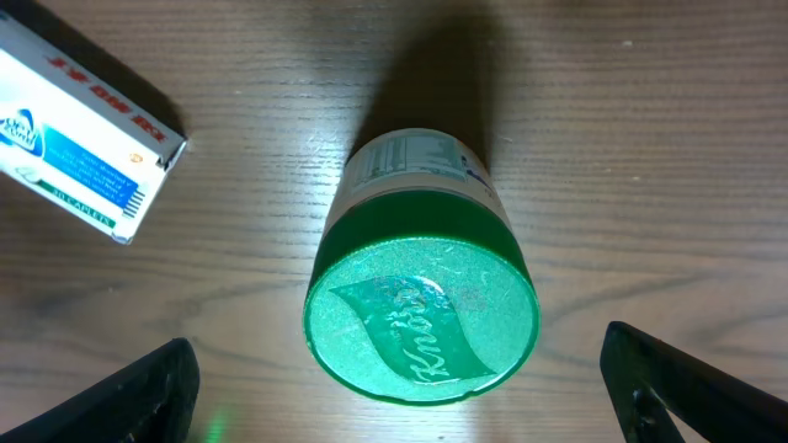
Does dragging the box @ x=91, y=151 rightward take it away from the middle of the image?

no

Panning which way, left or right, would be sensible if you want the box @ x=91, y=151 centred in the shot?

left

